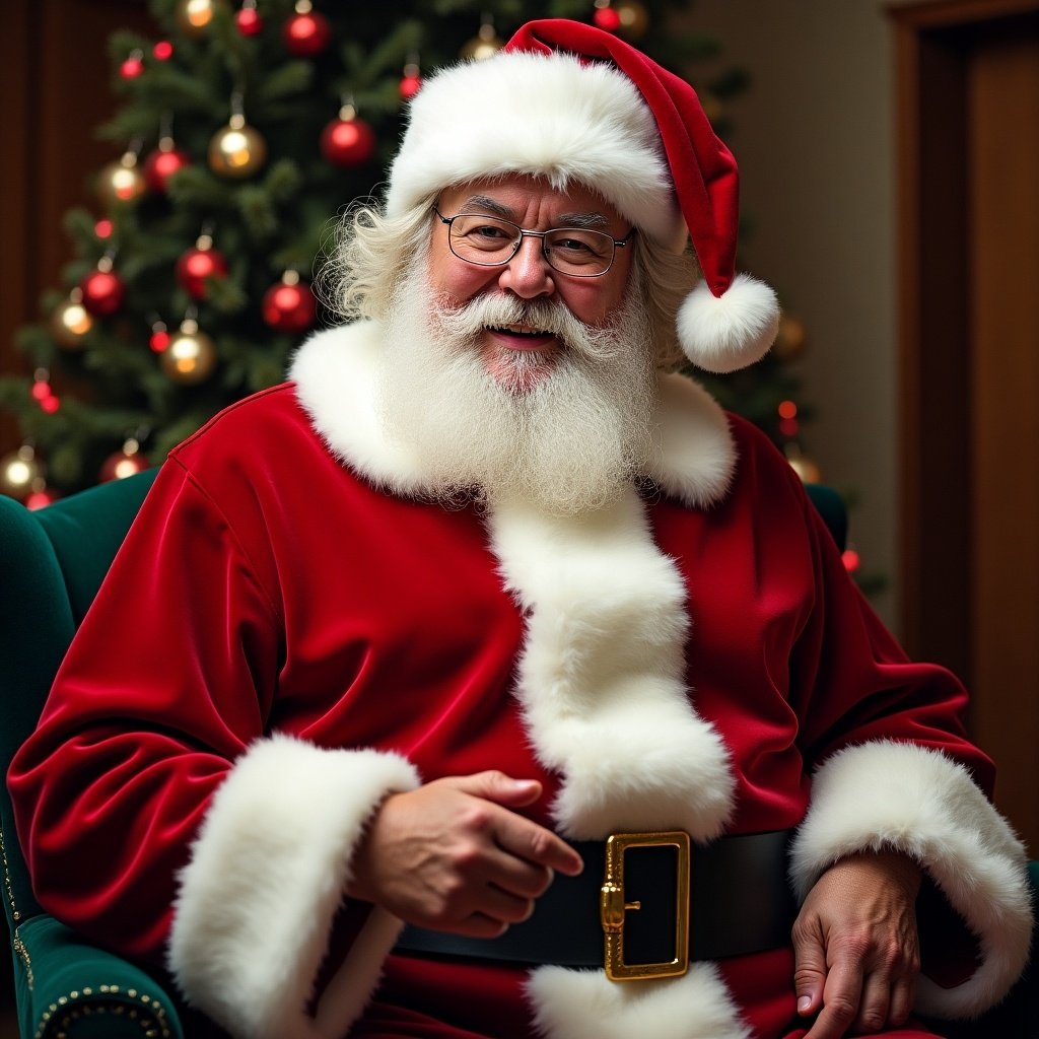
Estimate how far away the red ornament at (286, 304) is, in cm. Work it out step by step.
Endpoints: (289, 269), (289, 331)
Real span ~ 13.7 cm
Span in pixels = 331 - 269 = 62 px
Focal length ~ 1290 px
Distance = focal length * real span / span in pixels = 1290 * 13.7 / 62 = 285.0 cm
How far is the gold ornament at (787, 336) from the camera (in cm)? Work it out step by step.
Endpoints: (795, 318), (785, 360)
Real span ~ 11.4 cm
Span in pixels = sqrt((795 - 785)**2 + (360 - 318)**2) = 43 px
Distance = focal length * real span / span in pixels = 1290 * 11.4 / 43 = 342.0 cm
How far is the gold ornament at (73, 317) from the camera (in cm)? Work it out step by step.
Endpoints: (74, 287), (74, 347)
Real span ~ 14.0 cm
Span in pixels = 347 - 287 = 60 px
Distance = focal length * real span / span in pixels = 1290 * 14.0 / 60 = 301.0 cm
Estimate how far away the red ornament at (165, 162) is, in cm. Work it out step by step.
Endpoints: (180, 151), (149, 184)
Real span ~ 10.5 cm
Span in pixels = sqrt((180 - 149)**2 + (184 - 151)**2) = 45 px
Distance = focal length * real span / span in pixels = 1290 * 10.5 / 45 = 301.0 cm
